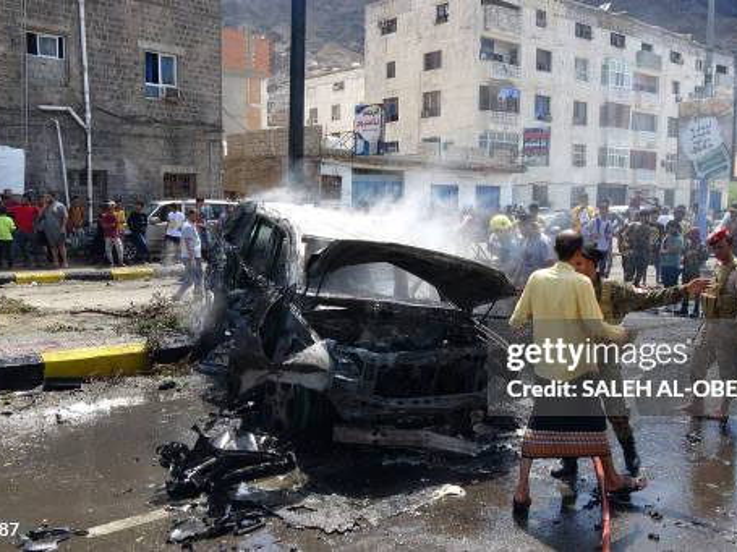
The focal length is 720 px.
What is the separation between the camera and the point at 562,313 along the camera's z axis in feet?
13.2

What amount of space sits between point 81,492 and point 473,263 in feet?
10.1

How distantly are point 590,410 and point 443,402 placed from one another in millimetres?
1168

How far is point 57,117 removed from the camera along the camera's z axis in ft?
63.8

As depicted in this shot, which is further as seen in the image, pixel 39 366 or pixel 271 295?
pixel 39 366

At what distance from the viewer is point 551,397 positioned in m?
4.17

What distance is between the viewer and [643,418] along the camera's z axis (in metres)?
6.23

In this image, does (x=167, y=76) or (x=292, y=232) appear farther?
(x=167, y=76)

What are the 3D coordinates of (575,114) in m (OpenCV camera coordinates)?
(13.66, -10.66, 47.10)

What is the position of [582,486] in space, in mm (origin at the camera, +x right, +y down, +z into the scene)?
(1395, 1374, 4665)

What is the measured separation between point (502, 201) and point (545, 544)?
3440 cm

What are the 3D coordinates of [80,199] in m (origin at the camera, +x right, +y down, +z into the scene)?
(-7.74, -2.05, 19.79)

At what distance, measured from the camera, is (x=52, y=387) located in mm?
6911

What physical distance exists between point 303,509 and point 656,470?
2493 mm

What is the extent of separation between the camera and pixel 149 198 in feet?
70.2

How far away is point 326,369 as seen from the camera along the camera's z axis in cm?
466

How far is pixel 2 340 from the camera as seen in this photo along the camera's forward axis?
8.37m

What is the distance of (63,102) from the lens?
769 inches

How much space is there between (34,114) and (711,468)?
1875 centimetres

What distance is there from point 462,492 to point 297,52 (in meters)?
9.67

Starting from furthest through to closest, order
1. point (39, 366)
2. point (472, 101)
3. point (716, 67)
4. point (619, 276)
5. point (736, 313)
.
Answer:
point (716, 67), point (472, 101), point (619, 276), point (39, 366), point (736, 313)

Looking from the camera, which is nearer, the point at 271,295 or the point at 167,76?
the point at 271,295

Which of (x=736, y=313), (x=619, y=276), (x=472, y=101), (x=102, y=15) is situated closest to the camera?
(x=736, y=313)
